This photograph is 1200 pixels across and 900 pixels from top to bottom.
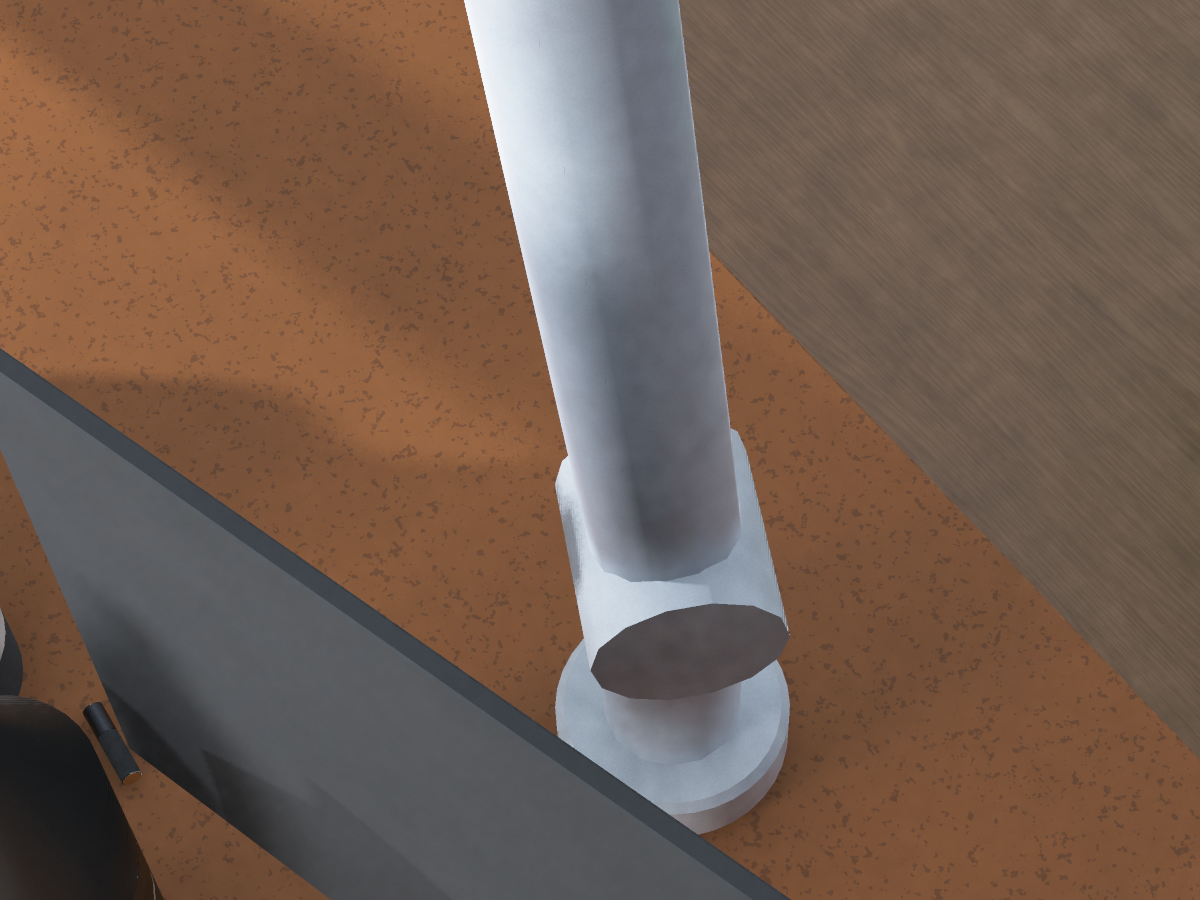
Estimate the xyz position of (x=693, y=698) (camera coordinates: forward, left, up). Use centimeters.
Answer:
(117.8, -4.2, -11.0)

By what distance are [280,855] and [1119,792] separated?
16.14 inches

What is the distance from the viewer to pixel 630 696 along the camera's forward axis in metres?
1.133

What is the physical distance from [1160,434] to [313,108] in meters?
0.995

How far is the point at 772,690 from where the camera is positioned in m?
1.254

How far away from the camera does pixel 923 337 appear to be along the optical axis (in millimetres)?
2291

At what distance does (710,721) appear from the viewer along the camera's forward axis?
120.7 cm

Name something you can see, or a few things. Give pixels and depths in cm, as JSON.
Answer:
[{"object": "battery", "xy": [112, 743], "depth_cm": 127.6}]

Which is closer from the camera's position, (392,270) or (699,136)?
(392,270)

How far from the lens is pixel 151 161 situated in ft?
4.824

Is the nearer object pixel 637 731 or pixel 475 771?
pixel 475 771

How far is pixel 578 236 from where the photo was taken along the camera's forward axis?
0.871 metres

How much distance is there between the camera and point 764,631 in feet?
3.617

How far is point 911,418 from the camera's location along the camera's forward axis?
224.9 centimetres

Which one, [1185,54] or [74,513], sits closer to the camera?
[74,513]

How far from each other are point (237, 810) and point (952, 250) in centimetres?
136.3

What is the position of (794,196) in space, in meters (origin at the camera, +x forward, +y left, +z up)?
(2.372, -0.174, 0.227)

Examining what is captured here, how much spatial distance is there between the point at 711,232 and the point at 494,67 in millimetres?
1552
